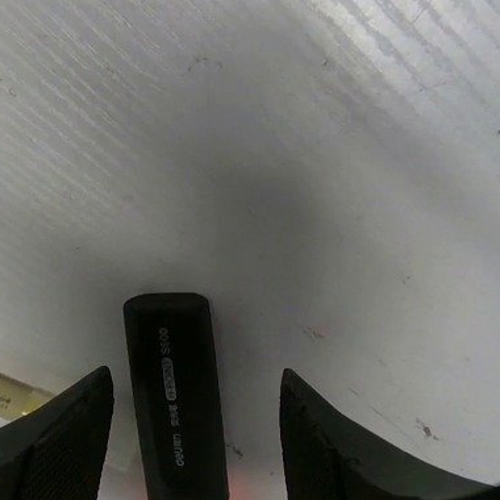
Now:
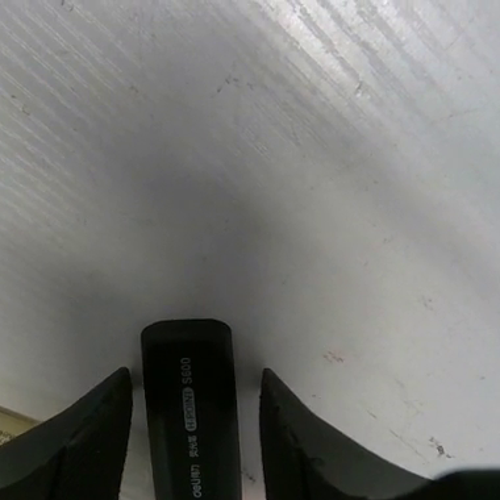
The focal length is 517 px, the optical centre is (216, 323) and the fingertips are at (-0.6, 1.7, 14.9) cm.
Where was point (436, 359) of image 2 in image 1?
[419, 338]
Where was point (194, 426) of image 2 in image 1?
[174, 396]
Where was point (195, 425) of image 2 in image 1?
[175, 395]
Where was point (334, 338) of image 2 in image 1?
[315, 314]
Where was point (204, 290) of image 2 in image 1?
[184, 263]
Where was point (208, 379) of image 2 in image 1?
[188, 353]
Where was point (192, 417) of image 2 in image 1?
[172, 387]
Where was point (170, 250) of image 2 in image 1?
[150, 225]
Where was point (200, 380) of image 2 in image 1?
[179, 351]
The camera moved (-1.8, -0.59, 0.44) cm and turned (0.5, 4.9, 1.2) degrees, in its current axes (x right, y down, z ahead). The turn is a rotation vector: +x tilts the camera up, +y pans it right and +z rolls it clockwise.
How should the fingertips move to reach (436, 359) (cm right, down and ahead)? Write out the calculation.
Same point in image 1: (419, 338)
Lens distortion: small
With the camera's turn undone = (419, 338) rotated by (-0.5, -4.9, -1.2) degrees = (370, 338)
Disparity in x = 370 - 436 = -66 px
Pixels from centre = 370 - 216 = 154 px
Depth = (focal length · move right - pixels from centre · move ahead) / disparity = (517 · (-1.8) - 154 · 0.44) / (-66) = (-930.6 - 67.76) / (-66) = -998.36 / (-66) = 15.1 cm
Right of the camera = (x - centre x) · depth / focal length = (436 - 216) · 15.1 / 517 = 6.4 cm
Down from the camera = (y - centre y) · depth / focal length = (359 - 323) · 15.1 / 517 = 1.1 cm
Offset = (right, down, depth) - fingertips = (6.4, 1.1, 15.1) - (-0.6, 1.7, 14.9) = (7.0, -0.6, 0.2) cm
Between the fingers? no
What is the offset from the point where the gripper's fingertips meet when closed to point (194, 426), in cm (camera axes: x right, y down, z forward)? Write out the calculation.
Same point in image 1: (174, 396)
Lens distortion: small
With the camera's turn undone = (174, 396) rotated by (-0.5, -4.9, -1.2) degrees = (131, 403)
Disparity in x = 131 - 194 = -63 px
Pixels from centre = 131 - 216 = -85 px
Depth = (focal length · move right - pixels from centre · move ahead) / disparity = (517 · (-1.8) - (-85) · 0.44) / (-63) = (-930.6 - (-37.4)) / (-63) = -893.2 / (-63) = 14.2 cm
Right of the camera = (x - centre x) · depth / focal length = (194 - 216) · 14.2 / 517 = -0.6 cm
Down from the camera = (y - centre y) · depth / focal length = (426 - 323) · 14.2 / 517 = 2.8 cm
Offset = (right, down, depth) - fingertips = (-0.6, 2.8, 14.2) - (-0.6, 1.7, 14.9) = (0.0, 1.1, -0.7) cm
Between the fingers? yes
